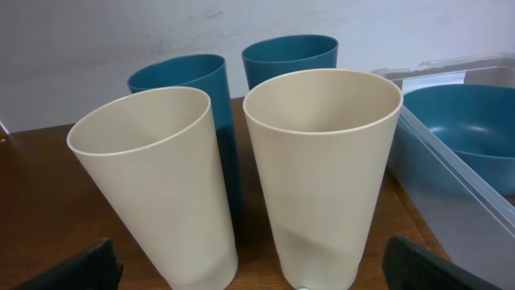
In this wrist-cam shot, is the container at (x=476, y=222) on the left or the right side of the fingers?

right

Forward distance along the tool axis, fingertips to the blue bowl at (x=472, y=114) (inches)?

approximately 11.2 inches

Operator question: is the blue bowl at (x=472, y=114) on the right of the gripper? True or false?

true

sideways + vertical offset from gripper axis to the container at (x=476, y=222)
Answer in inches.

right 5.9 inches and down 2.0 inches

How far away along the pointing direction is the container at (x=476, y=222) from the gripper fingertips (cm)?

approximately 7.5 centimetres

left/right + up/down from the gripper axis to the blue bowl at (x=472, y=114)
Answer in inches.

right 11.6 inches and down 1.7 inches

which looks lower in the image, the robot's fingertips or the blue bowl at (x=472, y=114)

the robot's fingertips

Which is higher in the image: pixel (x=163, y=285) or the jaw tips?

the jaw tips

